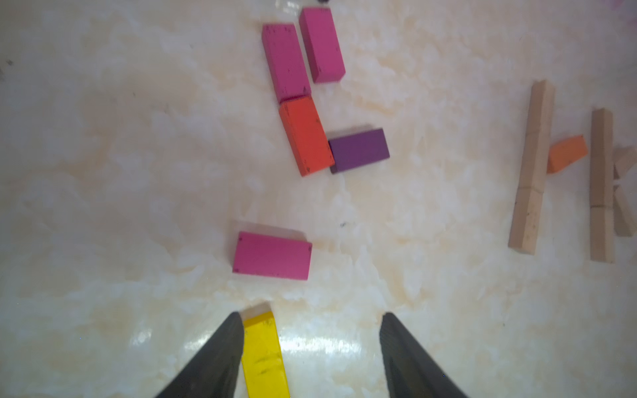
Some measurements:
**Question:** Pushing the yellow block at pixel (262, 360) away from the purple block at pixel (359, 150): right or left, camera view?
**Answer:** left

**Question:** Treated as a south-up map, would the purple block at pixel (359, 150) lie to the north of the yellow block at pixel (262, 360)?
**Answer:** no

